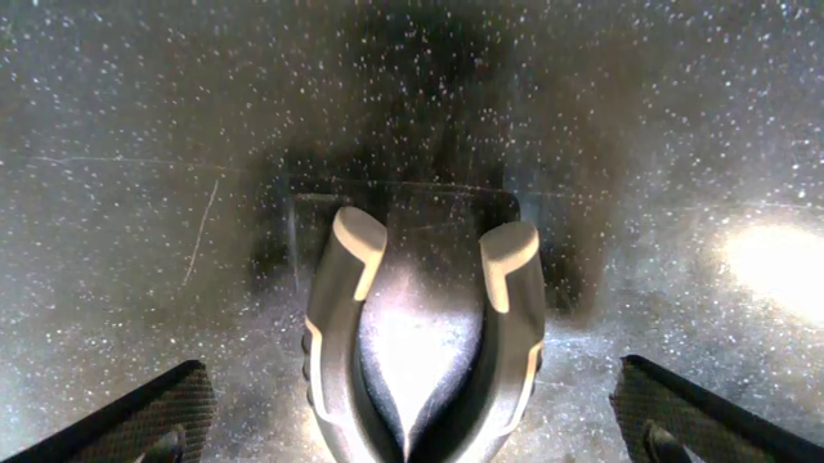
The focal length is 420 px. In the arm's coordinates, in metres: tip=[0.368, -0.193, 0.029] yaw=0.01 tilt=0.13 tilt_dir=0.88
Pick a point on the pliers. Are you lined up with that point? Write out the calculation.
Pliers: pixel (465, 437)
Going straight down, the gripper lands at: (402, 342)
Error right in the image ≈ 0.015 m
Error up in the image ≈ -0.019 m
Image right, in the arm's axes = (cos(yaw), sin(yaw)) = (cos(0.01), sin(0.01)) = (1.000, 0.010)
Image up, in the arm's axes = (-sin(yaw), cos(yaw)) = (-0.010, 1.000)
Move = error right · image right + error up · image up = 0.015 · (1.000, 0.010) + (-0.019) · (-0.010, 1.000) = (0.015, -0.019) m
Goal = tip + move = (0.368, -0.193) + (0.015, -0.019) = (0.383, -0.212) m
Length of the move = √(0.015² + (-0.019)²) = 0.024 m
Lined up (within 0.02 m)? 0.024 ≥ 0.02, so no
